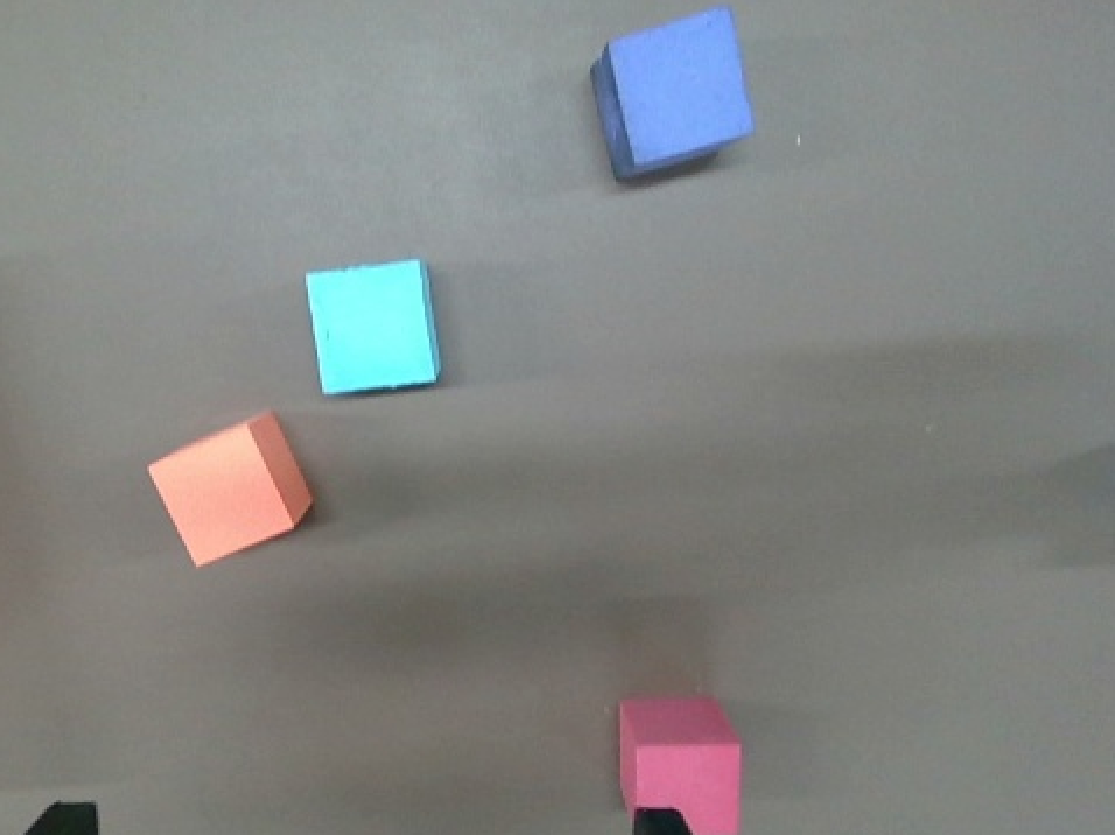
A grasp on the block at x=670, y=85 requires a jaw opening of about 7.1 cm.
